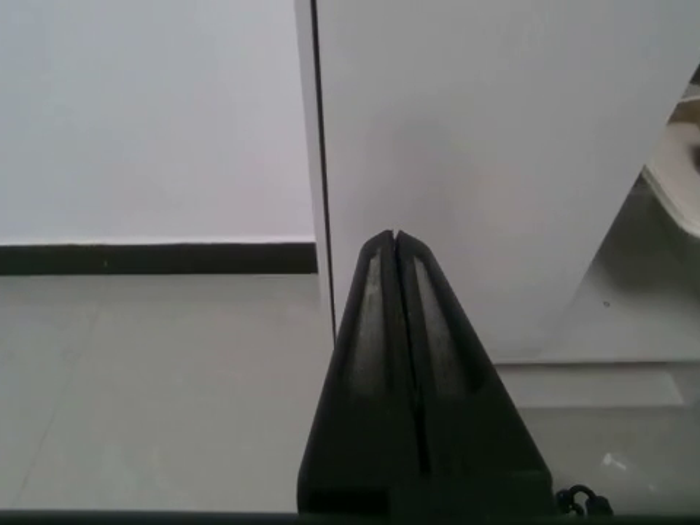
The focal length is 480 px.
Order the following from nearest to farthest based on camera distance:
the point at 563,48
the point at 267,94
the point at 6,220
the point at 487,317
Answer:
the point at 563,48
the point at 487,317
the point at 267,94
the point at 6,220

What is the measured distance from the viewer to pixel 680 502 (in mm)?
479

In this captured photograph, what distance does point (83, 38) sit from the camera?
1.448 ft

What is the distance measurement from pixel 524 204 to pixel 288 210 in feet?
1.098

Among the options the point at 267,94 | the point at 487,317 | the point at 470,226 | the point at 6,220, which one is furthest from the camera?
the point at 6,220

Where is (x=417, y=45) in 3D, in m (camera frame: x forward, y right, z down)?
(0.229, 0.033, -0.105)

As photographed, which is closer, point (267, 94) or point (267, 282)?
point (267, 94)

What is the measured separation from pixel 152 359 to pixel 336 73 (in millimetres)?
461

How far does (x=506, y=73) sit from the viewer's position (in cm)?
24.0

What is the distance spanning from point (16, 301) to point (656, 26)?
0.735 metres

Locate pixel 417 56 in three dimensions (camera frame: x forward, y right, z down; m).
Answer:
(0.233, 0.033, -0.101)

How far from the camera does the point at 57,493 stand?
1.589 feet

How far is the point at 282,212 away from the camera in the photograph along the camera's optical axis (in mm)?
581

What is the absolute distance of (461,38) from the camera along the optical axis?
0.747 feet

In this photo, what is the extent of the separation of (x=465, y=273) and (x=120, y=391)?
431 millimetres

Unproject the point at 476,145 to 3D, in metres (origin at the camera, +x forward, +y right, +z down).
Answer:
(0.271, 0.072, -0.067)

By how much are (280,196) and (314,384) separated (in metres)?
0.225

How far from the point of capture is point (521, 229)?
1.048 feet

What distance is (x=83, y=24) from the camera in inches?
17.02

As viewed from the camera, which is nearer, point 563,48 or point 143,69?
point 563,48

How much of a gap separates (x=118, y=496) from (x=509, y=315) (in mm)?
427

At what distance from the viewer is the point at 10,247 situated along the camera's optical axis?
612 mm

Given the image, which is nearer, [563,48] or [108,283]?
[563,48]
